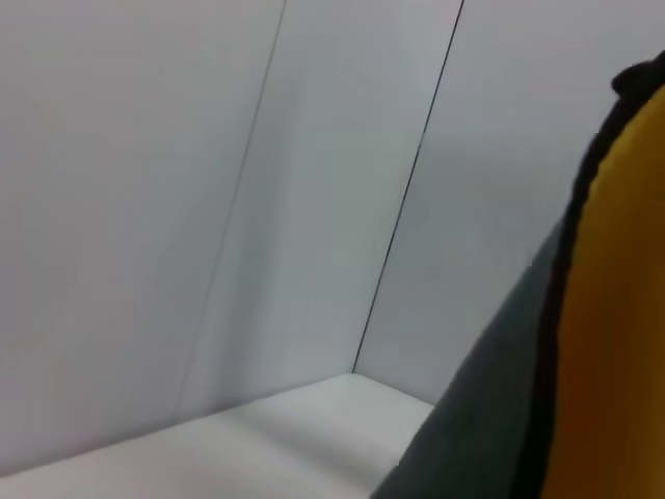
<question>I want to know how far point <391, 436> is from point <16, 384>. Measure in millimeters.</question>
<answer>It comes to 420 millimeters.</answer>
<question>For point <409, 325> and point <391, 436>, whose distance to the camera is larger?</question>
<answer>Point <409, 325> is more distant.</answer>
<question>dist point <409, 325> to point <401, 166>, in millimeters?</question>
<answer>About 229 millimeters.</answer>
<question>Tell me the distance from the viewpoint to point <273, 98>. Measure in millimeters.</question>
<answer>Point <273, 98> sits about 584 millimeters away.</answer>
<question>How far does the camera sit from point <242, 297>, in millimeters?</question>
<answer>639 millimeters from the camera.</answer>
